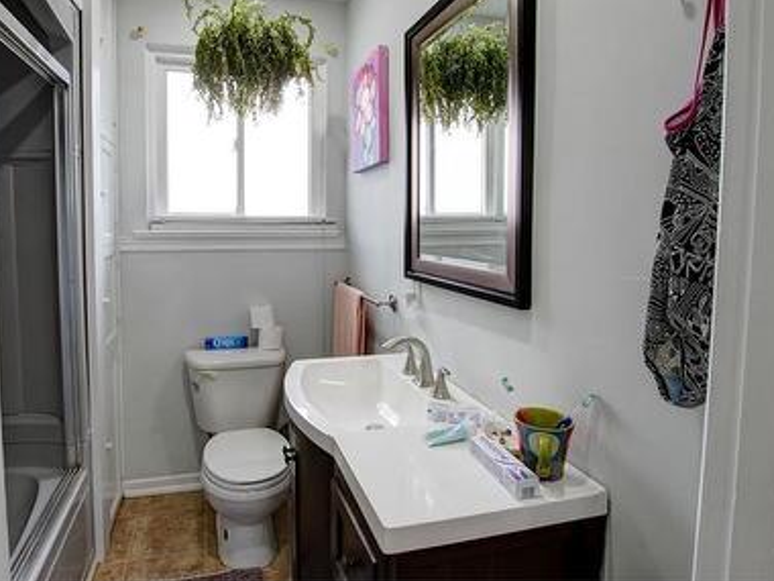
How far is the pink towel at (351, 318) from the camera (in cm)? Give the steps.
Opposite edges: (346, 281), (344, 356)
Physical size across the line of sight: about 33.0 cm
Size in pixels = sqrt((346 - 344)^2 + (356 - 281)^2) = 75 px
Focal length: about 460 px
Distance from the camera = focal length * physical size / size in pixels = 460 * 33.0 / 75 = 202.4 cm
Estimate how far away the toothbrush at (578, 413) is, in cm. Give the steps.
Opposite edges: (593, 393), (569, 429)
Physical size across the line of sight: about 8.6 cm
Size in pixels = sqrt((593 - 569)^2 + (429 - 393)^2) = 43 px
Distance from the camera = focal length * physical size / size in pixels = 460 * 8.6 / 43 = 92.0 cm
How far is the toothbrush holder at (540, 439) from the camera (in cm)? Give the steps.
Opposite edges: (544, 407), (544, 481)
Physical size across the line of sight: about 14.5 cm
Size in pixels = 481 - 407 = 74 px
Distance from the camera = focal length * physical size / size in pixels = 460 * 14.5 / 74 = 90.1 cm
